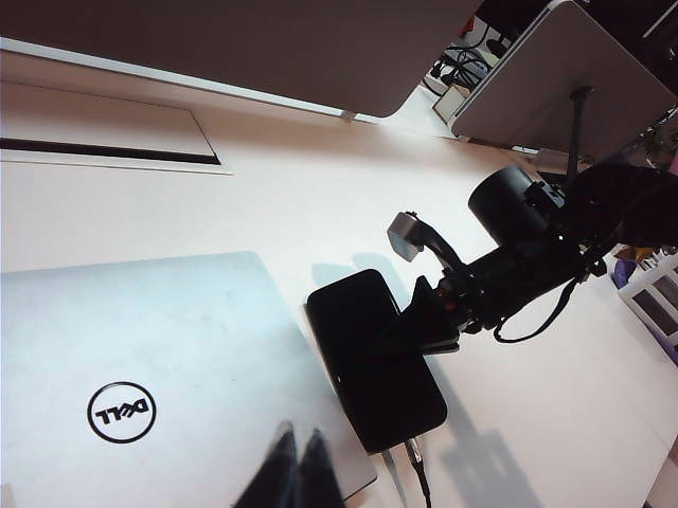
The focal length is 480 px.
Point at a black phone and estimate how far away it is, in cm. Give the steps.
Location: (392, 399)
Edges: (334, 283), (410, 438)
Size in the image = sqrt((410 - 334)^2 + (438 - 283)^2) = 173 px
Physical size ≈ 16.3 cm
Distance from the camera = focal length * physical size / size in the image = 480 * 16.3 / 173 = 45.2 cm
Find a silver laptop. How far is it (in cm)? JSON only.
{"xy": [154, 375], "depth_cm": 32.7}
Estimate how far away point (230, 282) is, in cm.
42.0
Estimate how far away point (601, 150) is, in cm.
149.9
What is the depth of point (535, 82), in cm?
107.3
